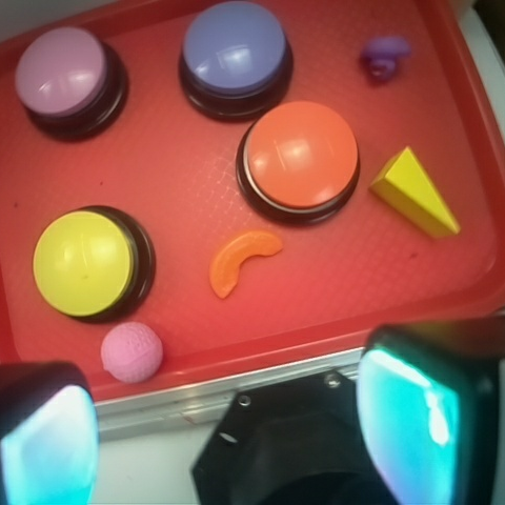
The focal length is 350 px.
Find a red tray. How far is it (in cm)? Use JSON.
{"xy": [354, 273], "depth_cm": 24.9}
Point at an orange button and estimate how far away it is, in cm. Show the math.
Pixel: (300, 155)
Edge pixels: (263, 193), (340, 116)
Span in the image = √((340 − 263)² + (193 − 116)²) = 109 px
Physical span ≈ 7.3 cm
Distance from the camera = focal length × physical span ÷ span in the image = 350 × 7.3 ÷ 109 = 23.4 cm
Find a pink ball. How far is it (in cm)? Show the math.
Pixel: (132, 351)
Edge pixels: (101, 352), (162, 352)
Span in the image = 162 − 101 = 61 px
Physical span ≈ 4.0 cm
Distance from the camera = focal length × physical span ÷ span in the image = 350 × 4.0 ÷ 61 = 23.0 cm
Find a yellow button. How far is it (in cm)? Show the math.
Pixel: (82, 262)
Edge pixels: (46, 300), (119, 227)
Span in the image = √((119 − 46)² + (300 − 227)²) = 103 px
Physical span ≈ 7.0 cm
Distance from the camera = focal length × physical span ÷ span in the image = 350 × 7.0 ÷ 103 = 23.8 cm
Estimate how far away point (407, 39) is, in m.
0.263
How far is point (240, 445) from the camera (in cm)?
22.5
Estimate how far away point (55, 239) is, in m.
0.230
